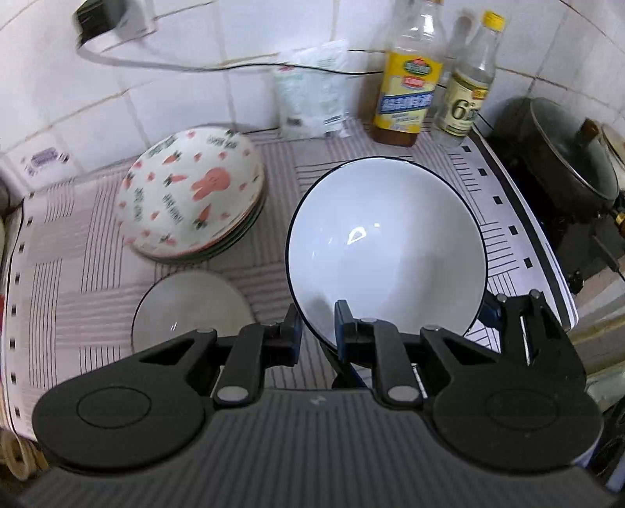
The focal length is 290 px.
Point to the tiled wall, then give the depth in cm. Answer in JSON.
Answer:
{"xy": [188, 98], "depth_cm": 35.3}

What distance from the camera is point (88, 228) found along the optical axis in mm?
342

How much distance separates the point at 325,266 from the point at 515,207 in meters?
0.400

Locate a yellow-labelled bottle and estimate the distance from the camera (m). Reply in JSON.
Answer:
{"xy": [408, 84], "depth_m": 0.335}

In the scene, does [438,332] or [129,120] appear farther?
[129,120]

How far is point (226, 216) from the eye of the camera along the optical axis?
33.2 cm

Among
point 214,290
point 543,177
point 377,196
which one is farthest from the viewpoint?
point 543,177

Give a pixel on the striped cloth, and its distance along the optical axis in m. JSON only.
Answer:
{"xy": [70, 242], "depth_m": 0.329}

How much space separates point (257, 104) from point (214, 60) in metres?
0.103

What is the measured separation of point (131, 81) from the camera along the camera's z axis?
29.1 cm

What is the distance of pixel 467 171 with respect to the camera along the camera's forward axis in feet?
1.400

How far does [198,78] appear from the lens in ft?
1.082

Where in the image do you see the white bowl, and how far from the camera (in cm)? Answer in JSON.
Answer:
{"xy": [387, 250], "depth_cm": 19.4}

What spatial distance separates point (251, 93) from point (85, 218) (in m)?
0.325

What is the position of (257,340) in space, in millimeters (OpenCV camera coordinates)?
(-19, 29, 87)

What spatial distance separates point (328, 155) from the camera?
0.417 meters

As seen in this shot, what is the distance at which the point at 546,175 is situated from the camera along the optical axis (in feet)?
1.257

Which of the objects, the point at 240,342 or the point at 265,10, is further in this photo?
the point at 265,10

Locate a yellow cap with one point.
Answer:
(493, 21)

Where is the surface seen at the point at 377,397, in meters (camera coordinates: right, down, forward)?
(0.014, 0.035, 0.061)

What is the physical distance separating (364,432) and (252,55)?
1.360 ft

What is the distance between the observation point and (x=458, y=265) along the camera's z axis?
174mm
